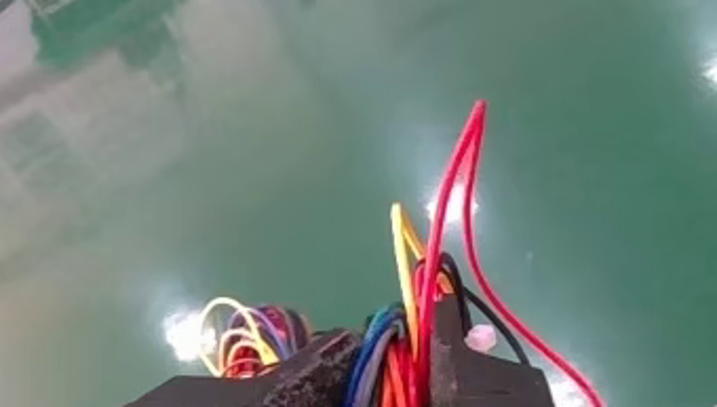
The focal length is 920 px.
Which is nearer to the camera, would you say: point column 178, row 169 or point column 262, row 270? Point column 262, row 270
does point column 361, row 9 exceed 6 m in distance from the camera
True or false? False
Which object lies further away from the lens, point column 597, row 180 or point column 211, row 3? Point column 211, row 3
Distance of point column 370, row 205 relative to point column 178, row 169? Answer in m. 0.96 m
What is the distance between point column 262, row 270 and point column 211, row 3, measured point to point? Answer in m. 2.35 m
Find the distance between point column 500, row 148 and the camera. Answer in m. 2.38 m
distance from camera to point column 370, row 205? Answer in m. 2.48 m
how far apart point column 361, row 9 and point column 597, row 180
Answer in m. 1.67 m
